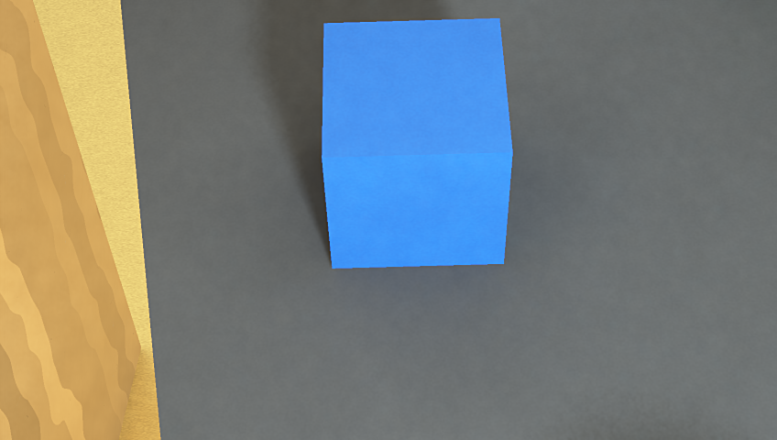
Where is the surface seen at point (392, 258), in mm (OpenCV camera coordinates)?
(1, 10, 340)

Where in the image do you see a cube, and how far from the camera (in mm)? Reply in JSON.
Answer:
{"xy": [415, 143], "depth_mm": 310}

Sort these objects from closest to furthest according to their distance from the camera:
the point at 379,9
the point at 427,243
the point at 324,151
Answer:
the point at 324,151, the point at 427,243, the point at 379,9

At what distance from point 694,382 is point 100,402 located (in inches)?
40.65

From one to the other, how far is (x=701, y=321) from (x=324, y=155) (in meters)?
0.10

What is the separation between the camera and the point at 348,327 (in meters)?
0.33

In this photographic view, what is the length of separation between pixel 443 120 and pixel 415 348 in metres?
0.06

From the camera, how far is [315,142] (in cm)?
36.9

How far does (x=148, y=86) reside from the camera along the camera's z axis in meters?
0.38

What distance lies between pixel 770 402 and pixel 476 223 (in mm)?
82

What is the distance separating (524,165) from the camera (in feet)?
1.19

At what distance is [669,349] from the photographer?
12.84 inches

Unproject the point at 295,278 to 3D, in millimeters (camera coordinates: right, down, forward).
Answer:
(-24, 15, 341)

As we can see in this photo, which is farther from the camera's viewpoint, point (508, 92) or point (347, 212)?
point (508, 92)

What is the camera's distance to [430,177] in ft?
1.03

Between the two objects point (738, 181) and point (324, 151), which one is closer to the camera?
point (324, 151)

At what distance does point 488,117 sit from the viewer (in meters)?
0.31

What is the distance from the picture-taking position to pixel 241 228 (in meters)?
0.35
